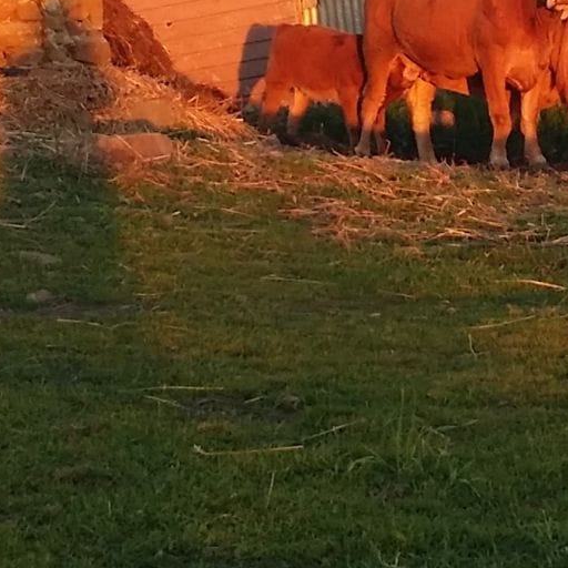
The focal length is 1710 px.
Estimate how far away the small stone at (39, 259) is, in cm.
868.8
